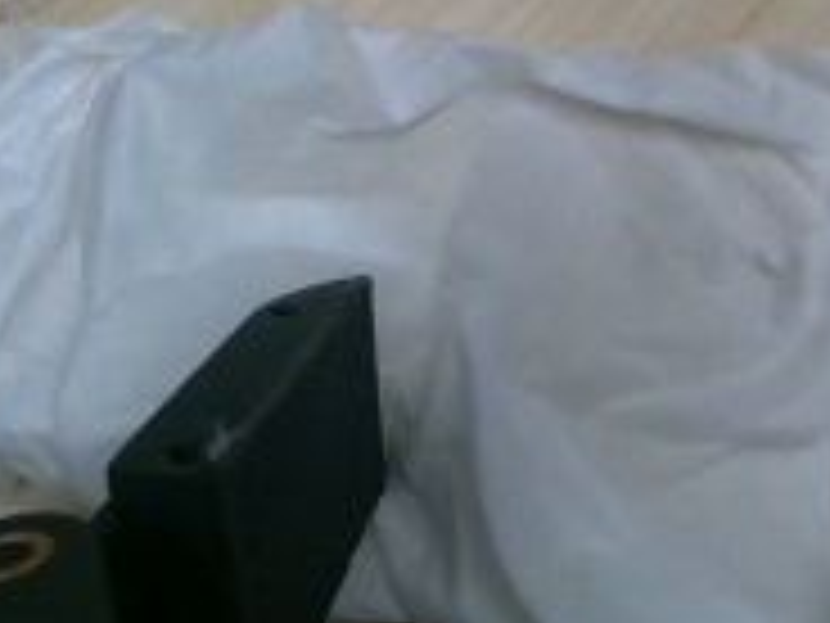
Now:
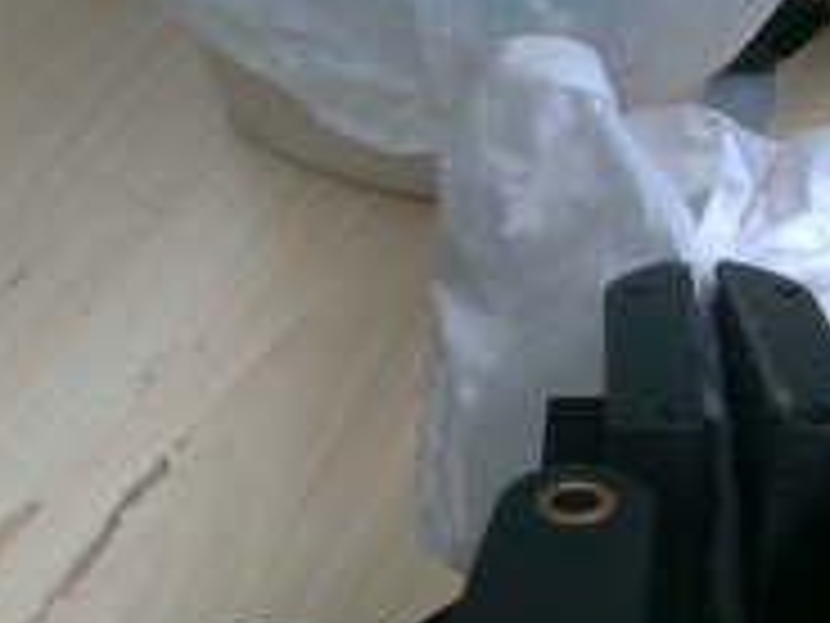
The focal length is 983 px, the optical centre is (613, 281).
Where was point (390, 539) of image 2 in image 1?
out of view
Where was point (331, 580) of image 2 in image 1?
[672, 3]
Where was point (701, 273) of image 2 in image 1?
moved
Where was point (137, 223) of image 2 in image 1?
out of view
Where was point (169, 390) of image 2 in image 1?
out of view
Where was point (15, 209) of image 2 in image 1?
out of view
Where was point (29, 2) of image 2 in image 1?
out of view
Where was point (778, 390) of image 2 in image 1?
on the gripper
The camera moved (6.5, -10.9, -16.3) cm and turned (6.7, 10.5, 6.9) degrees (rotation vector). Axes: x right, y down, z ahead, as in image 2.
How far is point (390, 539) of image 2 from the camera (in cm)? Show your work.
In image 1: out of view, so can't triangulate
Estimated depth ≈ 29.9 cm
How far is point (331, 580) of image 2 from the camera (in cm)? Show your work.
In image 1: (672, 3)
Lens distortion: small
With the camera's turn undone = (672, 3) rotated by (-6.7, -10.5, -6.9) degrees = (466, 128)
Disparity in y = 128 − 580 = -452 px
Pixels from centre = 128 − 281 = -153 px
Depth = (focal length × move down − pixels from centre × move ahead) ÷ disparity = (983 × (-10.9) − (-153) × (-16.3)) ÷ (-452) = (-10714.7 − 2493.9) ÷ (-452) = -13208.6 ÷ (-452) = 29.2 cm
